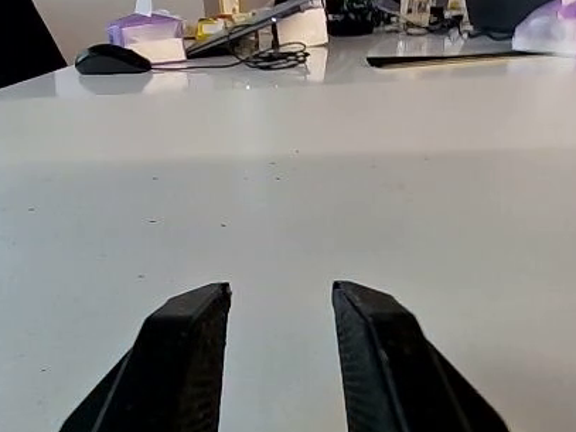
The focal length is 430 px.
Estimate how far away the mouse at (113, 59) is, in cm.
66.3
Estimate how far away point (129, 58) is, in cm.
62.6
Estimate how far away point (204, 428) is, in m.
0.07
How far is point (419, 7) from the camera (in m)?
1.11
